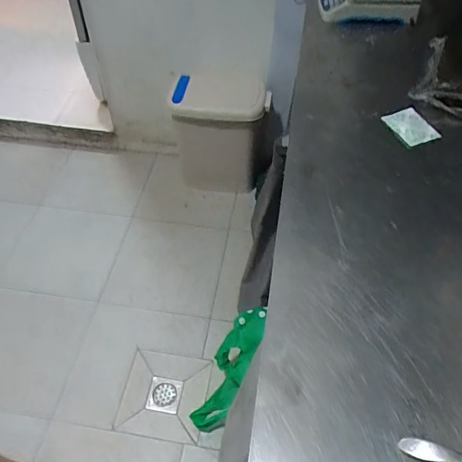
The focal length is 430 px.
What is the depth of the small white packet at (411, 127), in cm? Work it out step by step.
Opposite edges: (381, 118), (441, 137)
True size ≈ 11.5 cm
Size in pixels = √((441 − 381)² + (137 − 118)²) = 63 px
Distance = focal length × true size ÷ size in pixels = 430 × 11.5 ÷ 63 = 78.5 cm
